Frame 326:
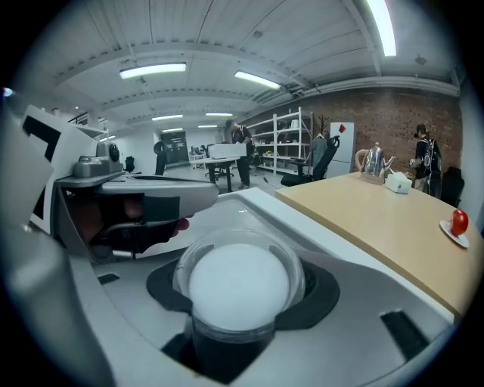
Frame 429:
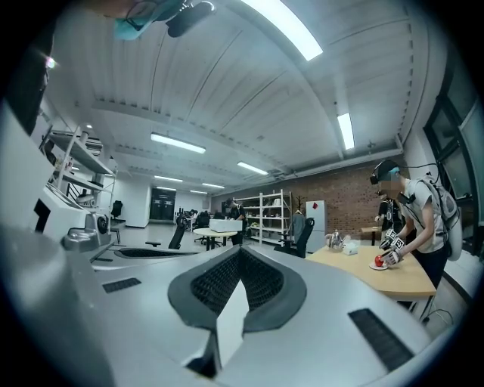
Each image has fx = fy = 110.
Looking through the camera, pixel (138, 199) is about four hundred ninety centimetres away.
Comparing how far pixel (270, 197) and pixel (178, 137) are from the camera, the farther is pixel (270, 197).
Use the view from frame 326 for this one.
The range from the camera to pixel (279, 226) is nineteen centimetres.
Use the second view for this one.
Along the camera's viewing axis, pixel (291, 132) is two hundred twenty-two centimetres out.
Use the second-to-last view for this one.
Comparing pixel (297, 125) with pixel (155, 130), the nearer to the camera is pixel (297, 125).
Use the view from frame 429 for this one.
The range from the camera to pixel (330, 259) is seventy-eight centimetres.
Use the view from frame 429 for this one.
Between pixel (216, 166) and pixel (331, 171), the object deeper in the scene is pixel (216, 166).
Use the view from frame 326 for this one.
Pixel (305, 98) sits two hundred sixty-two centimetres from the camera.
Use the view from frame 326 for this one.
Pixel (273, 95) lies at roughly two hundred ninety-two centimetres from the camera.
